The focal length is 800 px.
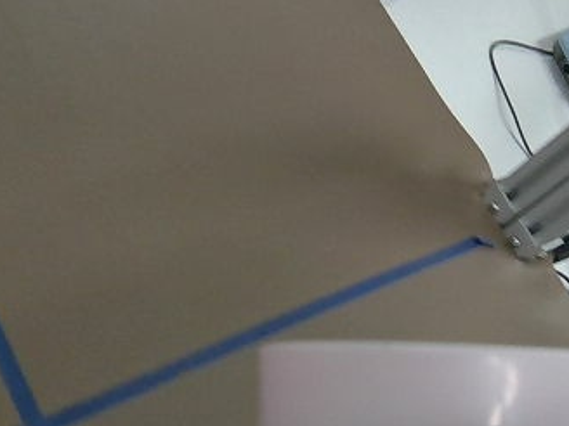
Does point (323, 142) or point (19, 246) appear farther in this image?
point (323, 142)

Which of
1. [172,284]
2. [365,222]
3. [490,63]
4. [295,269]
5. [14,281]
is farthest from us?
[490,63]

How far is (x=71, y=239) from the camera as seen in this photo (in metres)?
0.478

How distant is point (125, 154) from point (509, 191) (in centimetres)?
28.6

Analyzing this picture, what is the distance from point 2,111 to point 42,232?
8.3cm

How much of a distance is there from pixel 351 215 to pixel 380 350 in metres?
0.470

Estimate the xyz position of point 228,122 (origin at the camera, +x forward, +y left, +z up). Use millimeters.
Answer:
(568, 38, 63)

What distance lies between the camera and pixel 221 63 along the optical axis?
59.4 cm

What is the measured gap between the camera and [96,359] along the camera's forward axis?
44.7 cm

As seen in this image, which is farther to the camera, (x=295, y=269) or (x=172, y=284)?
(x=295, y=269)

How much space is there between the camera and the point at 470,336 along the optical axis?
55.9 cm

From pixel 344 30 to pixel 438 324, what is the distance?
0.865 ft

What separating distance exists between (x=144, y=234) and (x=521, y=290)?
0.951 ft

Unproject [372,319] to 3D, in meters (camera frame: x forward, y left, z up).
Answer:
(0.534, -0.059, -0.072)

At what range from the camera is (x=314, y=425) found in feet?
0.353

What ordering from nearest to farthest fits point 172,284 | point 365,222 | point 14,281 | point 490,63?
point 14,281
point 172,284
point 365,222
point 490,63

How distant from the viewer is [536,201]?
58.8 cm

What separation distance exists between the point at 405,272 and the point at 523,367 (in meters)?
0.471

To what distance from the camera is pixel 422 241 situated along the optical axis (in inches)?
23.10

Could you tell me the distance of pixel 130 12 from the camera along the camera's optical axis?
58.3 cm

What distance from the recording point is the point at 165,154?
0.534 metres

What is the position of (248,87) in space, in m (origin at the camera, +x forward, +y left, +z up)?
(0.594, 0.025, 0.091)
